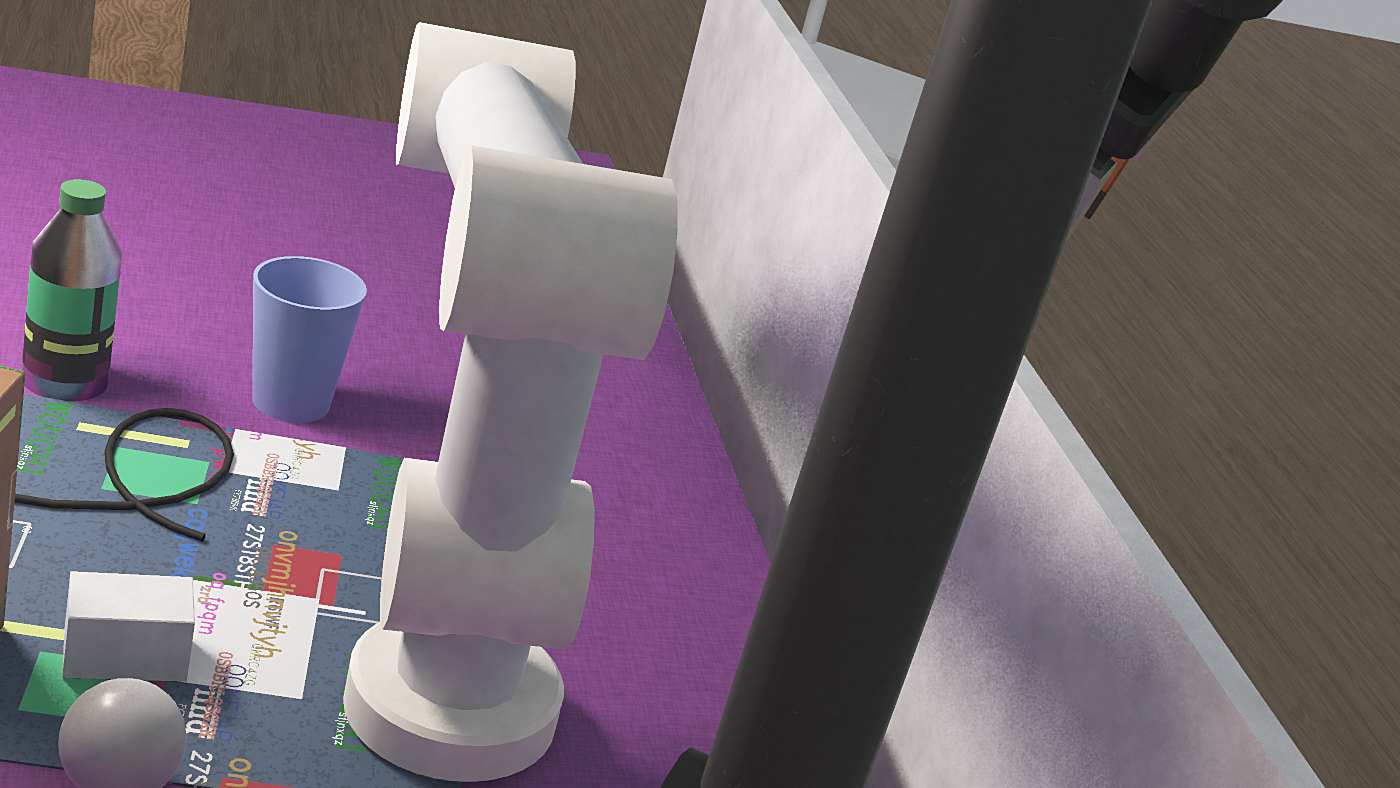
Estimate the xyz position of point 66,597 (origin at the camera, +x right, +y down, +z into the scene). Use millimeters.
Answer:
(-392, 126, 1193)

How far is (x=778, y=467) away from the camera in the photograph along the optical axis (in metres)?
1.633

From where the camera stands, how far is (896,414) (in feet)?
2.412

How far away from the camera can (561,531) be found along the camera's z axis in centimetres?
109.3

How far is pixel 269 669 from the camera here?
117.9 centimetres

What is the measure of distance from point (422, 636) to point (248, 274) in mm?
600

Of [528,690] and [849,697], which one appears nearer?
[849,697]

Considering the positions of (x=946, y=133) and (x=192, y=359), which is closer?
(x=946, y=133)

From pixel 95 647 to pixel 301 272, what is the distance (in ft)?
1.335

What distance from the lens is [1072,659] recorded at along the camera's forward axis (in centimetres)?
111.1

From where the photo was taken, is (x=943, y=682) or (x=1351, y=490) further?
(x=1351, y=490)

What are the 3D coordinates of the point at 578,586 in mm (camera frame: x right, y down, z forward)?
(-69, 109, 1091)

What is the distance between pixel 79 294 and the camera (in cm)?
134.8

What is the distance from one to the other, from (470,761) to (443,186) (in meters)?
0.874

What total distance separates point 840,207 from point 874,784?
468 millimetres

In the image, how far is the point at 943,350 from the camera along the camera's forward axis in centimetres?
72.2

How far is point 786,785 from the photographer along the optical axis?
2.647ft
